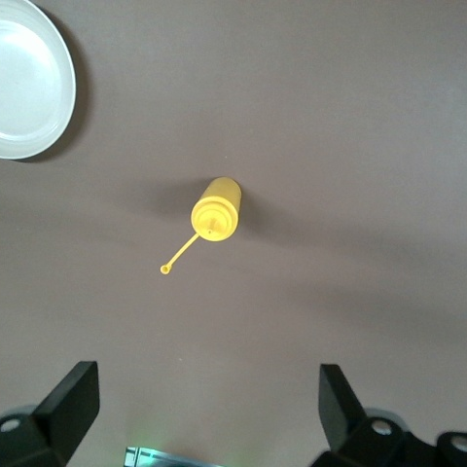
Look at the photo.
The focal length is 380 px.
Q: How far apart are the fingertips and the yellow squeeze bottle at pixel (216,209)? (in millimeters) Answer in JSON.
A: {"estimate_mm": 216}
